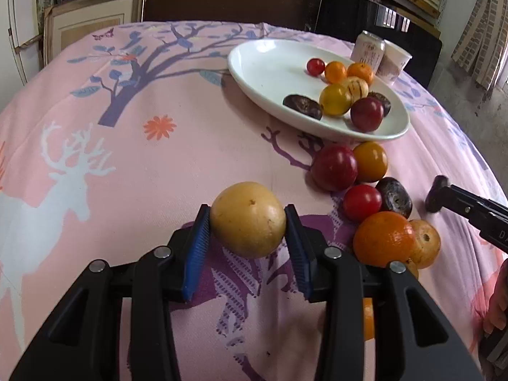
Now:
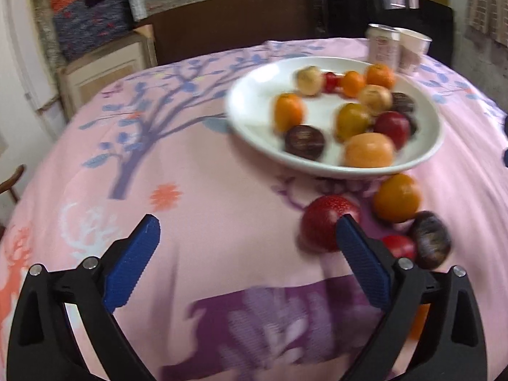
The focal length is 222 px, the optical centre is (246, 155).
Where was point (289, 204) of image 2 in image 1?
[276, 150]
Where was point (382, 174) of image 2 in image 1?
[355, 140]
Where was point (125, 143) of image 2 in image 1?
[118, 79]
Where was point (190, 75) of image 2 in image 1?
[186, 34]
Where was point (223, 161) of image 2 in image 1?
[218, 107]
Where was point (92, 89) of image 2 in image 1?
[74, 35]
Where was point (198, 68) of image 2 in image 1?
[195, 29]
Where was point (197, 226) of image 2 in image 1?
[191, 155]
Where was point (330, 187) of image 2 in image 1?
[310, 144]
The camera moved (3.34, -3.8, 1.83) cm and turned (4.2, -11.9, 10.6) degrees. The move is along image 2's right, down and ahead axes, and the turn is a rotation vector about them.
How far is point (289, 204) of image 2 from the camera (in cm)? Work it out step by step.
In image 1: (276, 150)
Lens distortion: small
Without the rotation = (276, 150) rotated by (-4.2, 11.9, -10.6) degrees = (325, 156)
Disparity in y = 156 - 204 = -48 px
Pixels from centre = 156 - 155 = 1 px
Depth = (focal length · move down - pixels from centre · move ahead) / disparity = (222 · (-3.8) - 1 · 1.83) / (-48) = (-843.6 - 1.83) / (-48) = -845.43 / (-48) = 17.6 cm
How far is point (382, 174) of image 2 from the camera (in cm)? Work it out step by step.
In image 1: (355, 140)
Lens distortion: too large to triangulate
Depth ≈ 13.7 cm
